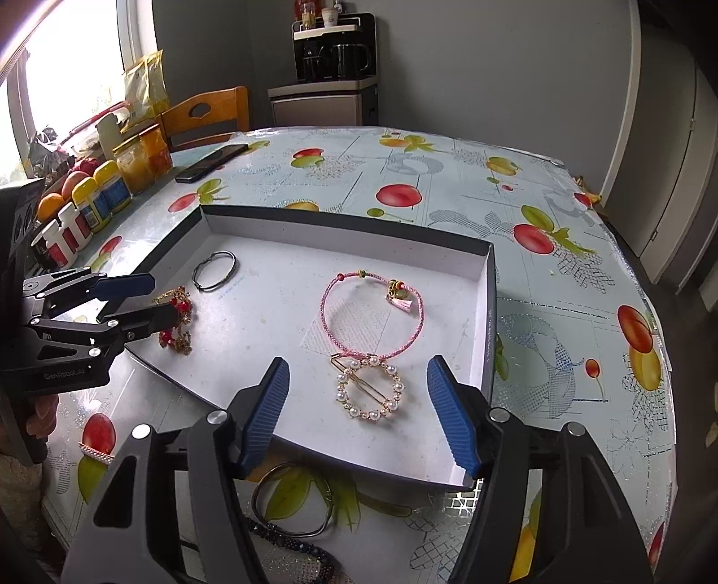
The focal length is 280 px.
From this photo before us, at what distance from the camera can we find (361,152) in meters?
0.416

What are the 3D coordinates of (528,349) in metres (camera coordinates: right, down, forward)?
(0.127, 0.040, 0.173)

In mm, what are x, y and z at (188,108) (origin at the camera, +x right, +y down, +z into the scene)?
(-532, -593, 608)

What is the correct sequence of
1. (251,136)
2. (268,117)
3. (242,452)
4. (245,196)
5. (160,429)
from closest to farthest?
(242,452) < (160,429) < (245,196) < (251,136) < (268,117)

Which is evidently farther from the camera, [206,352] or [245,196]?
[245,196]

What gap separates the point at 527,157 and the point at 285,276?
0.526 m

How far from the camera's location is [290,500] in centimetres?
12.0

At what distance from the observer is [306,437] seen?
0.472 feet

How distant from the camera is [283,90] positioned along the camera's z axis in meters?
0.872

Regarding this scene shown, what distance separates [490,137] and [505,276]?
4.071 ft

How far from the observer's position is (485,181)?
0.345 m

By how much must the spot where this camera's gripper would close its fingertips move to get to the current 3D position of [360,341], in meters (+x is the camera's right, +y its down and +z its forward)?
(0.002, -0.005, 0.057)

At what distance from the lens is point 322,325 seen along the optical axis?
7.69 inches

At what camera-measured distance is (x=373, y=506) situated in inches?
4.62

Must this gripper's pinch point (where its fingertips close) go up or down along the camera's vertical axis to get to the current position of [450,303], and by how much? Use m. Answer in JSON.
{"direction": "up", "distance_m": 0.030}

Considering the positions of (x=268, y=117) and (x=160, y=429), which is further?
(x=268, y=117)

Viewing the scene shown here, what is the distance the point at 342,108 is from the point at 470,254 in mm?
973

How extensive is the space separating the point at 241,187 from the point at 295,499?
1.283 feet

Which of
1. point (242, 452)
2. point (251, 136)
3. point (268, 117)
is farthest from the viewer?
point (268, 117)

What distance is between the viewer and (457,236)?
0.196 metres

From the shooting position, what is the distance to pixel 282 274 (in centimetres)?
23.2

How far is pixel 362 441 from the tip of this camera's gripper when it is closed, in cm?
4.8

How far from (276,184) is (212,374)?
283mm

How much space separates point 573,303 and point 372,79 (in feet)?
3.906

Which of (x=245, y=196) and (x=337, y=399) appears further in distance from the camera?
(x=245, y=196)

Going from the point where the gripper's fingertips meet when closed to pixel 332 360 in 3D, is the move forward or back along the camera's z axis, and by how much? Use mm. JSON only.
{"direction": "forward", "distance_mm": 44}

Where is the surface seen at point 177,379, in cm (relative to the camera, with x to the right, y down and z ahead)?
(-13.4, 6.3, 16.9)
